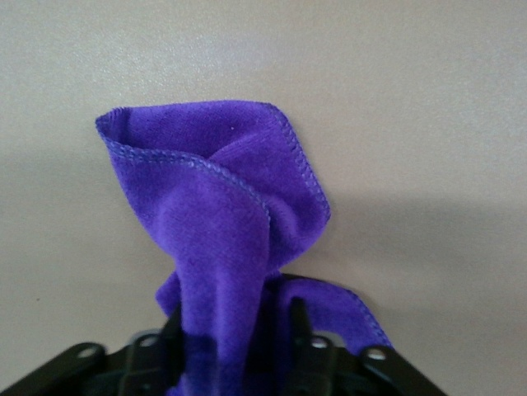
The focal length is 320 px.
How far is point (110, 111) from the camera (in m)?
0.143
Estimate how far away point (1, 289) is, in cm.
17.8
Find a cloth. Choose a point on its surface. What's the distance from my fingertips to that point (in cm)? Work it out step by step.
Where the fingertips would meet: pixel (244, 315), depth ≈ 16.4 cm
Cloth: pixel (216, 177), depth ≈ 12.7 cm
Ahead = object depth - fingertip depth = 12.7 - 16.4 = -3.7 cm
Right of the fingertips ≈ -0.8 cm
Down from the fingertips ≈ -6.8 cm
Distance = √(ahead² + right² + down²) = √((-3.7)² + (-0.8)² + (-6.8)²) = 7.8 cm
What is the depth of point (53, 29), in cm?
15.4
